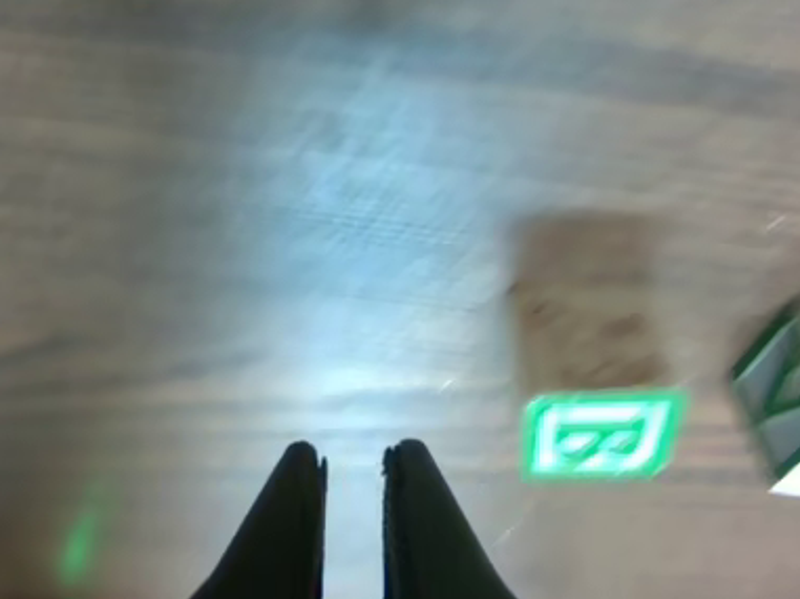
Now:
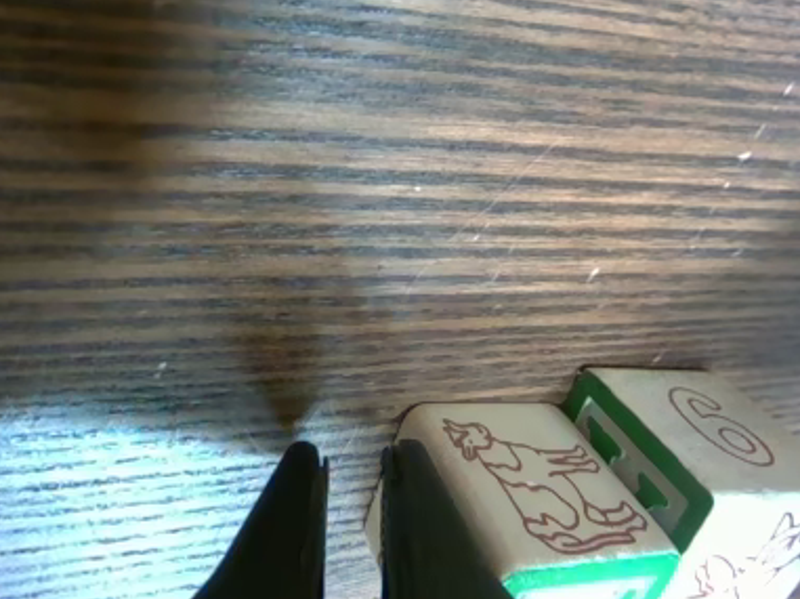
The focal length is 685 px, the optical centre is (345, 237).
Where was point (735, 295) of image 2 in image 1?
out of view
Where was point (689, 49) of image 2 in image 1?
out of view
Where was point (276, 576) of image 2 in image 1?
on the gripper
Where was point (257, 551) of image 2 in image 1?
on the gripper
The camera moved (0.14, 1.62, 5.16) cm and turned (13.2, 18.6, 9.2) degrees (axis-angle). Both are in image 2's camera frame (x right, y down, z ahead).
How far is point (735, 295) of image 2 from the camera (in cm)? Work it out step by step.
Same point in image 1: out of view, so can't triangulate
Estimated depth ≈ 11.7 cm
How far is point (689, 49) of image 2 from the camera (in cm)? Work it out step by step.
Same point in image 1: out of view, so can't triangulate
Estimated depth ≈ 9.1 cm
